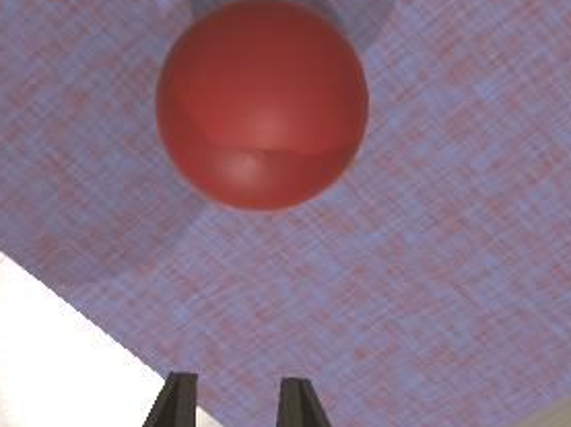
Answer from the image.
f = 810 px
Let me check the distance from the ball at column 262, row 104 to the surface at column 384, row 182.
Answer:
8cm
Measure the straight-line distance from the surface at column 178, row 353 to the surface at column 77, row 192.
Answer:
8cm
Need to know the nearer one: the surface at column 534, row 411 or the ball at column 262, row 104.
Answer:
the ball at column 262, row 104
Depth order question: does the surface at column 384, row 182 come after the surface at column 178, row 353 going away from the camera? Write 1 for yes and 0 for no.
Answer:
0
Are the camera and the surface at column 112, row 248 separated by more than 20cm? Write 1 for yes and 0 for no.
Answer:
1
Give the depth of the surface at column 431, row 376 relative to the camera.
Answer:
31cm
